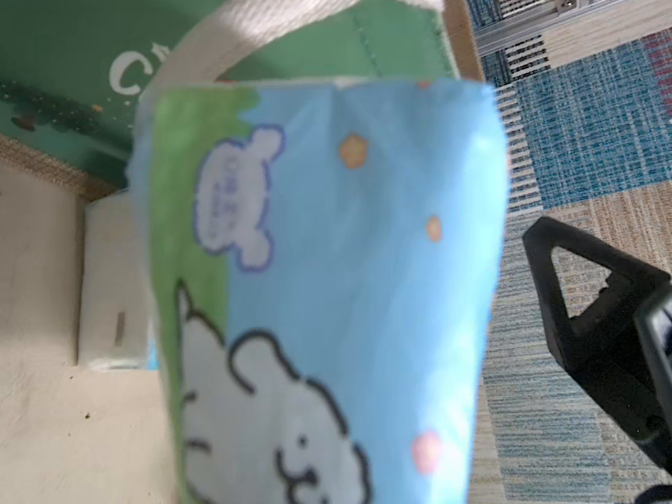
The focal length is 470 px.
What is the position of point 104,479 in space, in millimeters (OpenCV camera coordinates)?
(-125, 114, 259)

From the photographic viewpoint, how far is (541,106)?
74.7cm

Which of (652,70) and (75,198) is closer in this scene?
(75,198)

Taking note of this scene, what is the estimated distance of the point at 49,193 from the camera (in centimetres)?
24.9

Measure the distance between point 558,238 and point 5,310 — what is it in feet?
0.875

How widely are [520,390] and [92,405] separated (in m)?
0.637

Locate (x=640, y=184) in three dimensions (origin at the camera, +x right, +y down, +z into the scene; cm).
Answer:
(43.8, -9.3, 68.1)

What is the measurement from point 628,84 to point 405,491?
2.683 ft

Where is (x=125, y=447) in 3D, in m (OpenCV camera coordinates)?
(-0.120, 0.103, 0.272)

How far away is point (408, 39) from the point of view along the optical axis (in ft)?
0.510

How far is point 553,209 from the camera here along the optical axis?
727mm

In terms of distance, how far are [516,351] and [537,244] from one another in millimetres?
554

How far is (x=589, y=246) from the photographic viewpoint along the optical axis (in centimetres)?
22.7

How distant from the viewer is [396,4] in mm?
141

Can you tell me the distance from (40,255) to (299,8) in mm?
197

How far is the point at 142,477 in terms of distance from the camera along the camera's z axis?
280 mm

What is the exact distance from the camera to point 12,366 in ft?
0.734

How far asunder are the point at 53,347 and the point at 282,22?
0.205 m

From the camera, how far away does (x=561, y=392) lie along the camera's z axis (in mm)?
708
